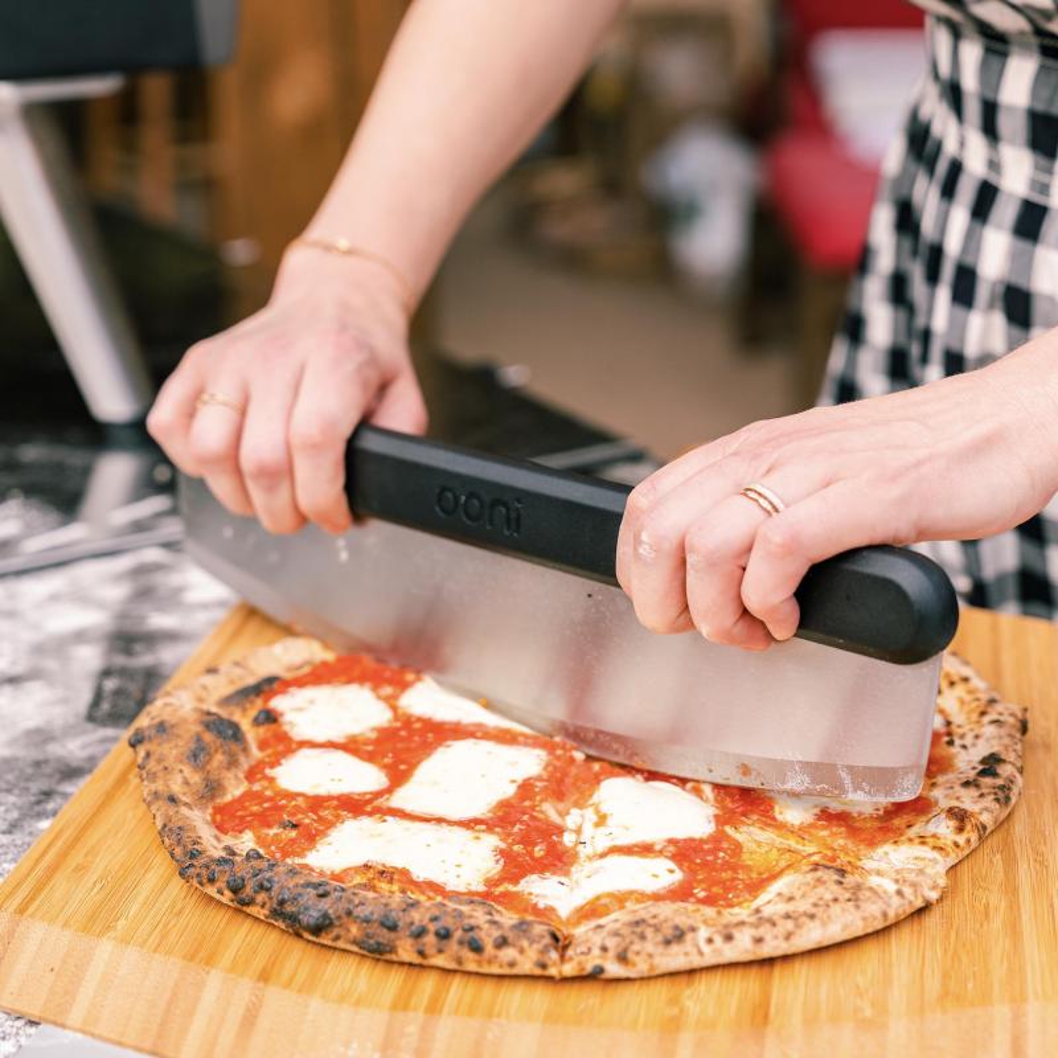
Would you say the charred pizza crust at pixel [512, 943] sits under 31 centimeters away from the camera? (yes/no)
no
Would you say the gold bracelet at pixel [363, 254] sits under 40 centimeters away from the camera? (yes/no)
no
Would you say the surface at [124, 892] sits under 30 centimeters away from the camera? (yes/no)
no
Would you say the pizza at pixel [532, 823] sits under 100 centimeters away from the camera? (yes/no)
yes
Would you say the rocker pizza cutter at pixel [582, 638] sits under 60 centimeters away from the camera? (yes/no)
no
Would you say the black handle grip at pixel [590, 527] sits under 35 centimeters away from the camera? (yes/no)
no
